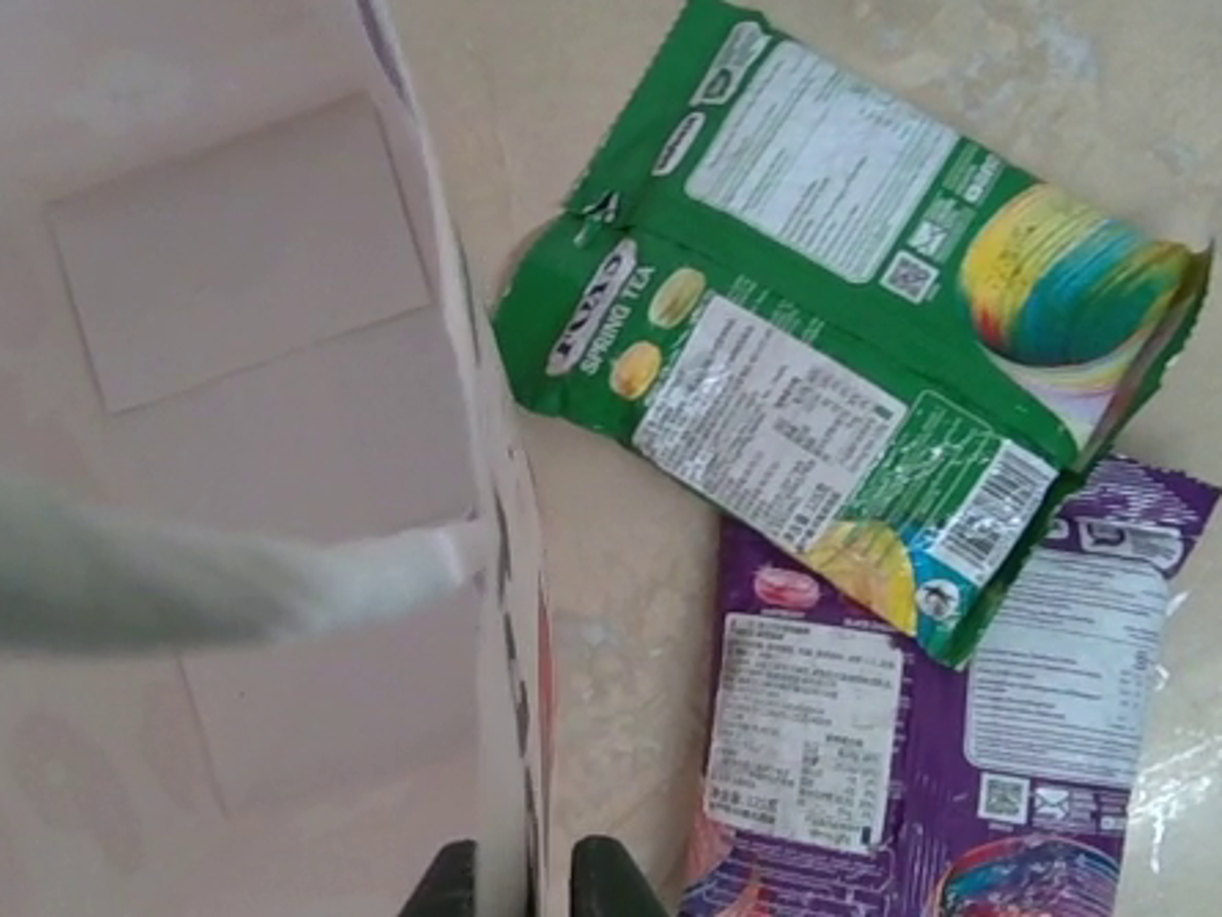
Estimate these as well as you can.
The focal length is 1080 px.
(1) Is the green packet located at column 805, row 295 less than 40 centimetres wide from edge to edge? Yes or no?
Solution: yes
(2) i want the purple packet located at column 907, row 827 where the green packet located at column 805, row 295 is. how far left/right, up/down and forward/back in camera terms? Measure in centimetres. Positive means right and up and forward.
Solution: [-2.7, 14.3, 0.3]
